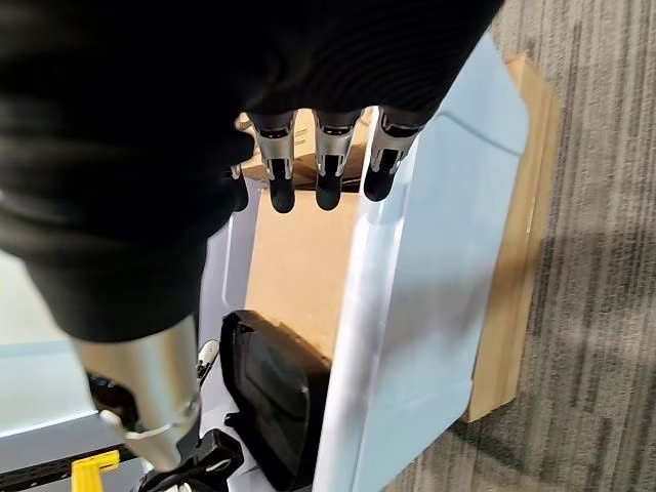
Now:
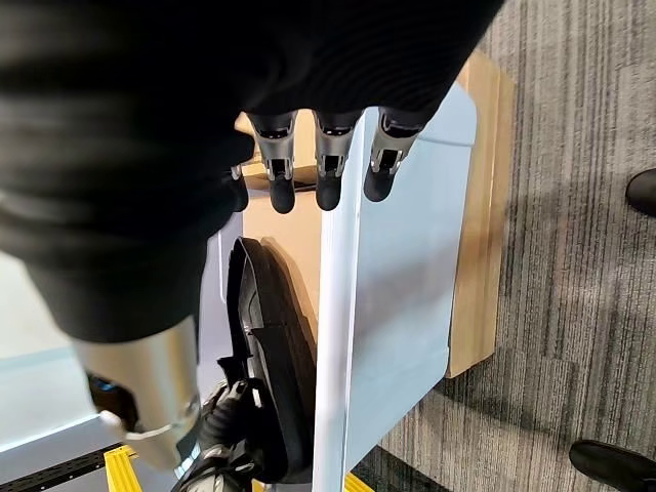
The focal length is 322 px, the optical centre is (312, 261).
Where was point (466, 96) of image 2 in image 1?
[519, 104]
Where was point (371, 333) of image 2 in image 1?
[392, 355]
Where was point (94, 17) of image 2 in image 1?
on the gripper
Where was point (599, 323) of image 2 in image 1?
[639, 376]
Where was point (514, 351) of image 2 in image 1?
[538, 398]
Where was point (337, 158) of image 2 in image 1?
on the gripper
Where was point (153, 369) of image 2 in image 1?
on the gripper
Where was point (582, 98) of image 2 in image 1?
[637, 128]
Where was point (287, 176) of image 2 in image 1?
on the gripper
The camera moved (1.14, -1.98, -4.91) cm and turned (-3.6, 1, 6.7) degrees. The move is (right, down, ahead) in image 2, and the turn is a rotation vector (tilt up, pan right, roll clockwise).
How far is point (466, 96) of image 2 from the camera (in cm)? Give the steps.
Match in image 1: (519, 104)
Lens distortion: small
With the camera's turn undone = (519, 104) rotated by (3.6, -1, -6.7) degrees = (497, 56)
Parallax in y = 56 - 96 = -40 px
Pixels from centre = 56 - 261 = -205 px
Depth = (focal length * move down - pixels from centre * move ahead) / parallax = (322 * (-1.98) - (-205) * (-4.91)) / (-40) = (-637.56 - 1006.55) / (-40) = -1644.11 / (-40) = 41.1 cm
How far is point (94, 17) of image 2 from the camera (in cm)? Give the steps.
Match in image 1: it moves with the camera, so can't triangulate
Depth by eye ~ 3.8 cm
